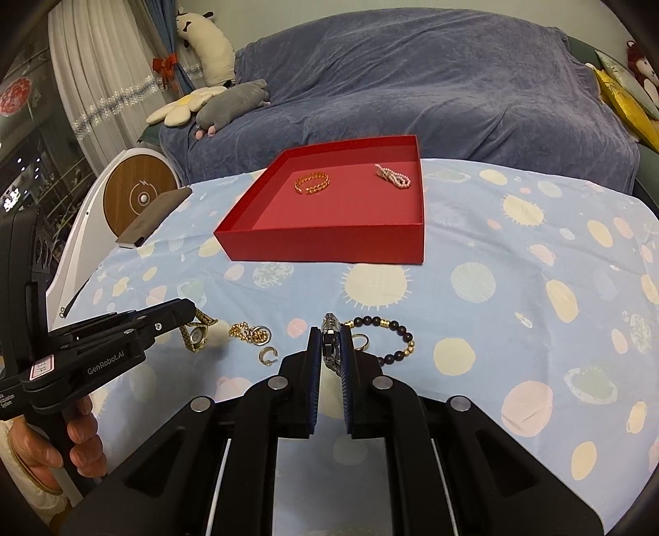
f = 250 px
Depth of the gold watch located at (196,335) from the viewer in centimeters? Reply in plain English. Roughly 18.8 cm.
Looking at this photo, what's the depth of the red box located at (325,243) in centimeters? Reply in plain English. About 25.1 cm from the camera.
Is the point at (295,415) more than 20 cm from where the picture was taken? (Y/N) N.
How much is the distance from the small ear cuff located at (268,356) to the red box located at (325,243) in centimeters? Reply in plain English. Just about 12.1 cm.
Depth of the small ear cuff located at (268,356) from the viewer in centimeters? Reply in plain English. 21.1 cm, roughly.
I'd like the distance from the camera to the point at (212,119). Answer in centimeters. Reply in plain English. Close to 100.1 cm.
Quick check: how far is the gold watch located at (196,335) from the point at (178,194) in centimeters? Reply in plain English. About 50.2 cm, straight-line.
